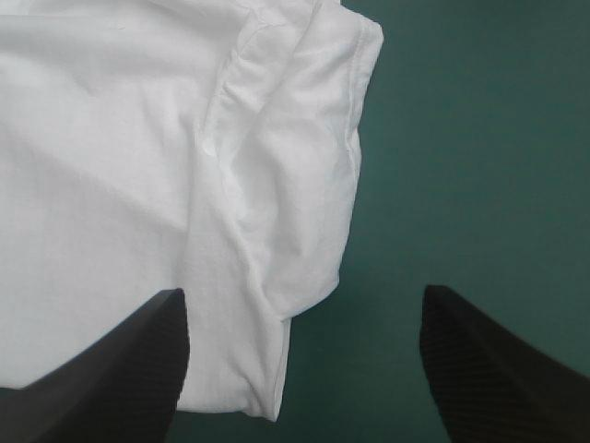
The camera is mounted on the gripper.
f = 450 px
range to pixel [37, 263] (cm): 29
range to pixel [129, 130] (cm): 30
range to pixel [474, 71] (cm): 31
range to pixel [567, 397] (cm): 7
range to pixel [210, 367] (cm): 27
